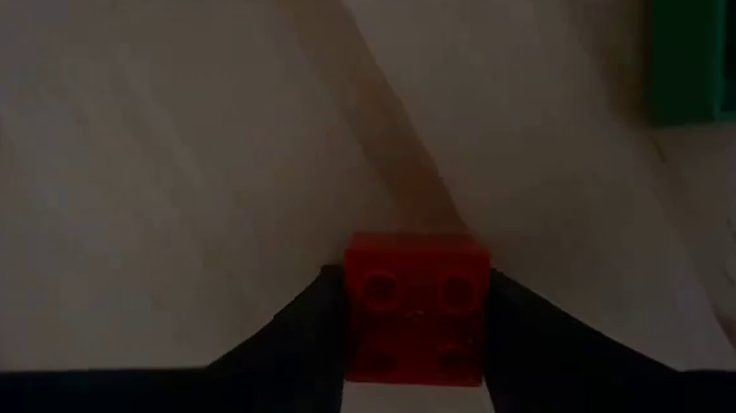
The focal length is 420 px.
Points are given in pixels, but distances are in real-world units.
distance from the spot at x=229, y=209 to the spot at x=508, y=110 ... 7.4 centimeters
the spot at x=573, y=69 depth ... 9.7 centimeters
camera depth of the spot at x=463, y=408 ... 11.0 centimeters
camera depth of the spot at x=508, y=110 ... 9.9 centimeters
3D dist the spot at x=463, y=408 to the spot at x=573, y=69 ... 9.1 centimeters
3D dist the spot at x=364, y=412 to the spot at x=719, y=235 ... 10.2 centimeters
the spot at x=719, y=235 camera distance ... 9.9 centimeters
